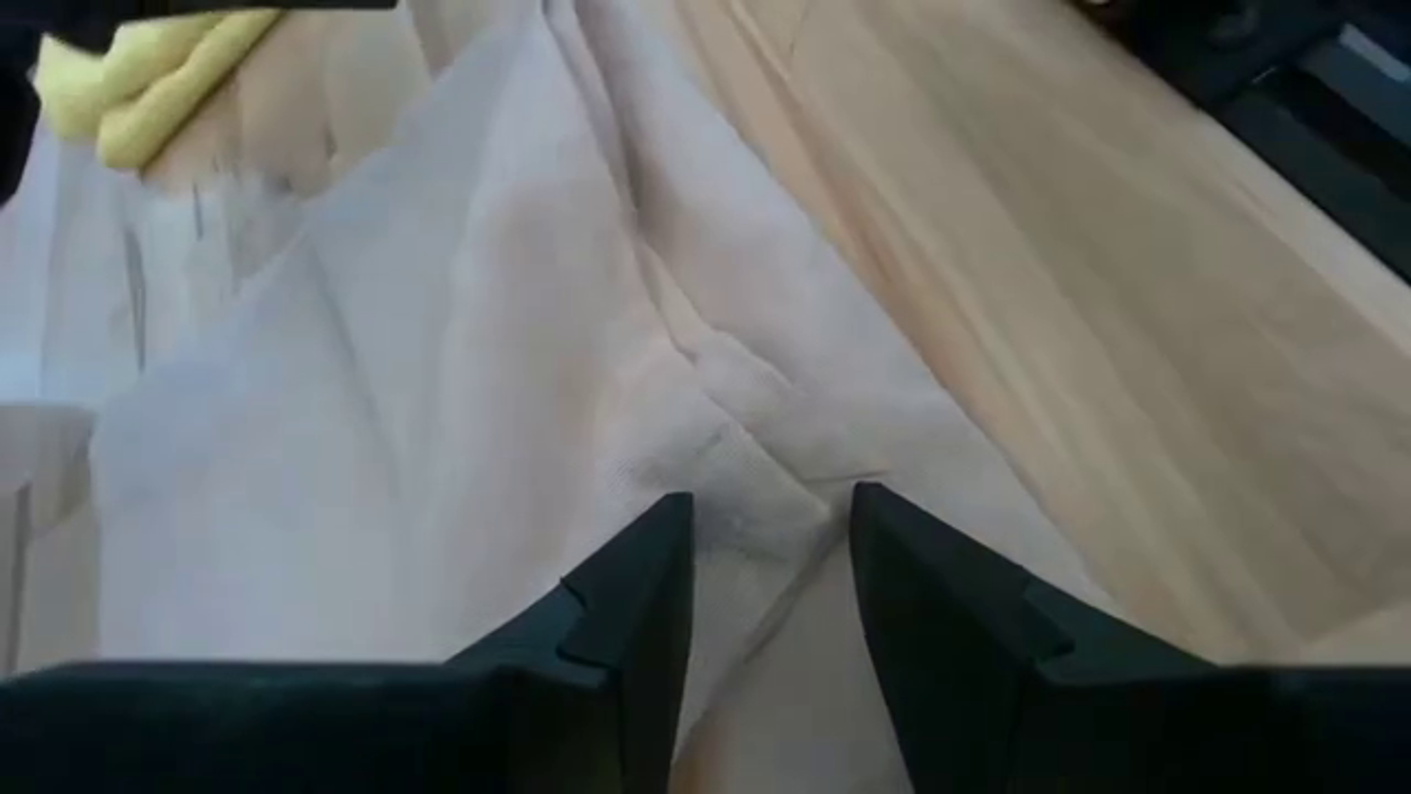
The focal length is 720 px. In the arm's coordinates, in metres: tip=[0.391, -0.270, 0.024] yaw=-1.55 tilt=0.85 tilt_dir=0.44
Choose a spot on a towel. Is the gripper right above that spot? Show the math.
Towel: pixel (120, 98)
Spot straight below the gripper: (816, 552)
Error right in the picture ~ -0.286 m
Error up in the picture ~ 0.214 m
Picture right, in the arm's axes = (cos(yaw), sin(yaw)) = (cos(-1.55), sin(-1.55)) = (0.021, -1.000)
Picture up, in the arm's axes = (-sin(yaw), cos(yaw)) = (1.000, 0.021)
Move = error right * picture right + error up * picture up = -0.286 * (0.021, -1.000) + 0.214 * (1.000, 0.021) = (0.208, 0.290) m
Target = tip + move = (0.391, -0.270) + (0.208, 0.290) = (0.599, 0.020) m
Length of the move = sqrt(0.208**2 + 0.290**2) = 0.357 m
Lined up (within 0.02 m)? 0.357 >= 0.02, so no
